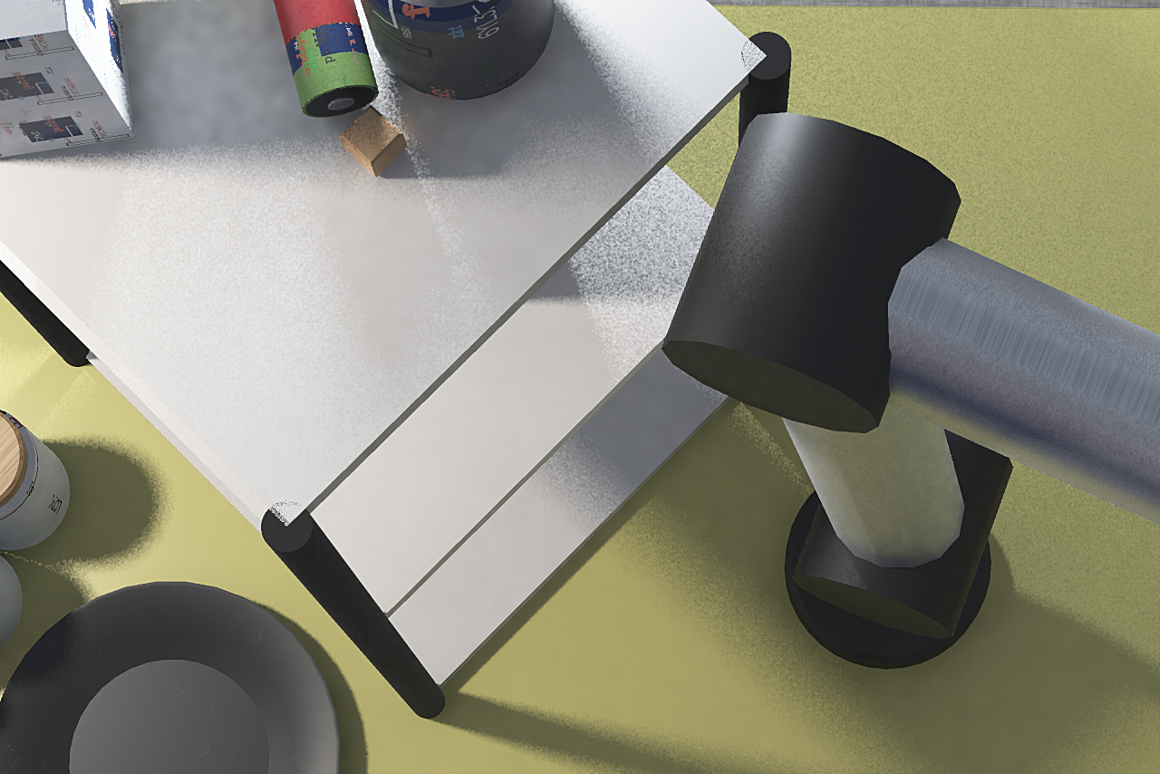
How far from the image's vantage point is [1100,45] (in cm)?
185.6

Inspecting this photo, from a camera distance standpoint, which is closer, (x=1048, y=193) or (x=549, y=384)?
(x=549, y=384)

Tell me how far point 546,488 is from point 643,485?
0.202 ft

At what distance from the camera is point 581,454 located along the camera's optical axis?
1797 millimetres

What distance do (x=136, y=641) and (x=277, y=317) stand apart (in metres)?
0.633

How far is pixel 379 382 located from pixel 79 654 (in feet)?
2.144

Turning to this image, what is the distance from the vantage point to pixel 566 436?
4.908 ft

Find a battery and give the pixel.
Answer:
(327, 55)

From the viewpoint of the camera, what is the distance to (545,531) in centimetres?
178.7

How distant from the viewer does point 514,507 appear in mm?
1791

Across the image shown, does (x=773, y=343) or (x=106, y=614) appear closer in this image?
(x=773, y=343)

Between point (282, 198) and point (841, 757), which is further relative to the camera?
point (841, 757)

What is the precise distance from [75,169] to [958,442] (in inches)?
22.59

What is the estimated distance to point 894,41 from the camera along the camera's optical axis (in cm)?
186.2

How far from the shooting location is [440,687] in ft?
5.834

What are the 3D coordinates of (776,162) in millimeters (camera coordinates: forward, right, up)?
(1173, 80, 91)

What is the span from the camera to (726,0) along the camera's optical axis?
8.936ft

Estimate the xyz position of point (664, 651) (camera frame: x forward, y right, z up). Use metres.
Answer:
(1.781, 0.052, -0.163)
